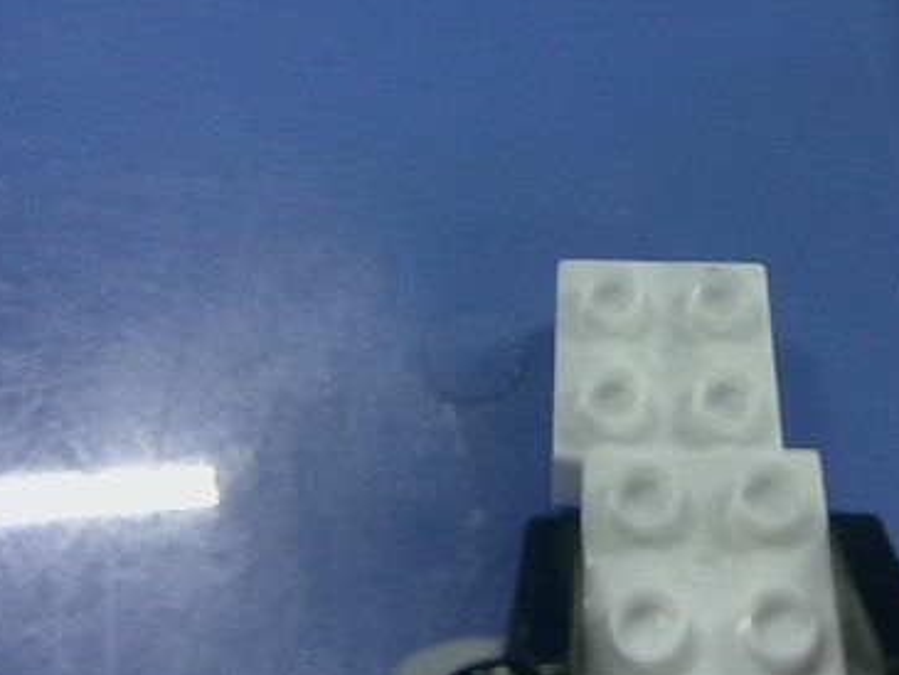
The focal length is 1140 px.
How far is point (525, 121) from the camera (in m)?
0.211
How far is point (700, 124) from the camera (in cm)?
21.4
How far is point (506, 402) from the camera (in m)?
0.180
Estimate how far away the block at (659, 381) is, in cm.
16.1
